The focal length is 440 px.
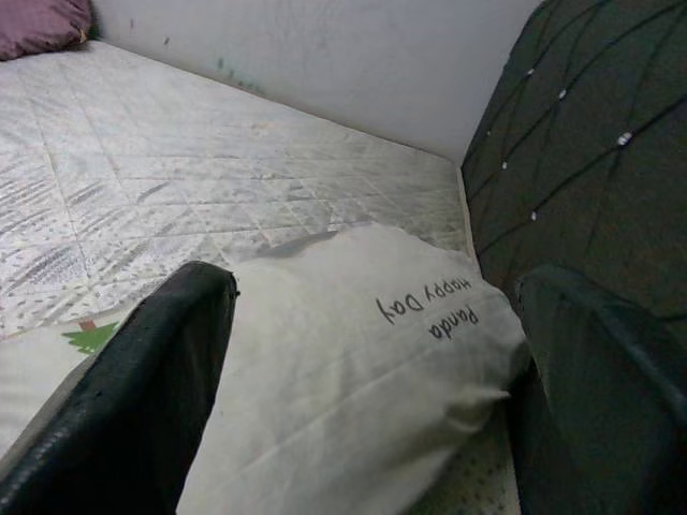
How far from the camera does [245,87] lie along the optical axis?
4.486ft

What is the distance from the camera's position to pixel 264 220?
0.80m

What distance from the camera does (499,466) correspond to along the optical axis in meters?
0.52

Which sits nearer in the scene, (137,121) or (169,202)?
(169,202)

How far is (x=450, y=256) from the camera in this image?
580mm

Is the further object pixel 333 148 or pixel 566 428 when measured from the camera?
pixel 333 148

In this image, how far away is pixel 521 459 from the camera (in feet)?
1.66

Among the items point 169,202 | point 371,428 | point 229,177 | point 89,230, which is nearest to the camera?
point 371,428

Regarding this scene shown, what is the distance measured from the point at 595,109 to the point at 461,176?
1.999 feet

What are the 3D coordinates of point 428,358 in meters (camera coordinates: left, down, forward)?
(-0.077, 0.100, 0.415)

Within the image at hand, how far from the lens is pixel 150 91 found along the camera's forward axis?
114.9cm

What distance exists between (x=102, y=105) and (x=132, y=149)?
0.23 m

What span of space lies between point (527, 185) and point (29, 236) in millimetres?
771

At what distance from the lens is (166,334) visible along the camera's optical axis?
6.9 cm

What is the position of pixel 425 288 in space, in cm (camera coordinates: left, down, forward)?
(-8.7, 3.9, 48.4)

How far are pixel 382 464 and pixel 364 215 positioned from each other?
629 millimetres

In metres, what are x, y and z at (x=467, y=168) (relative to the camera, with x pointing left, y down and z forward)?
(-0.335, -0.231, 1.222)

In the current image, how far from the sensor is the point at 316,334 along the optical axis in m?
0.38

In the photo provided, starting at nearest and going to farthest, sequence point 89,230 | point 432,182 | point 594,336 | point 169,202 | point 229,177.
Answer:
point 594,336 → point 89,230 → point 169,202 → point 229,177 → point 432,182

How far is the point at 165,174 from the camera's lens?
83.5cm

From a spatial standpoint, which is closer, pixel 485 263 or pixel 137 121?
pixel 485 263

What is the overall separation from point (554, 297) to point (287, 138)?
111.1 cm

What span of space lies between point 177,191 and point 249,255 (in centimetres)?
21.2
